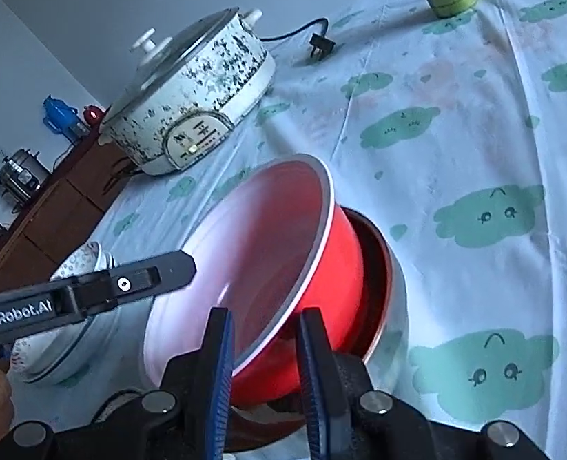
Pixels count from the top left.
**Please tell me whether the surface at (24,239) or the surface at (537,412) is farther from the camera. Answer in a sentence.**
Of the surface at (24,239) and the surface at (537,412), the more distant from the viewpoint is the surface at (24,239).

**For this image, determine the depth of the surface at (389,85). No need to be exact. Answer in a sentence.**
The camera sees the surface at (389,85) at a depth of 0.38 m.

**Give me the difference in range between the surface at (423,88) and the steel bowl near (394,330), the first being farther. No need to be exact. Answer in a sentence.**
The range offset of the surface at (423,88) beyond the steel bowl near (394,330) is 0.19 m.

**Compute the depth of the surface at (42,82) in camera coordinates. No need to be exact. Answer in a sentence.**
The camera depth at the surface at (42,82) is 2.37 m.

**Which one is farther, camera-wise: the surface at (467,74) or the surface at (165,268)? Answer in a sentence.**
Seen from the camera, of the surface at (467,74) and the surface at (165,268) the further one is the surface at (467,74).

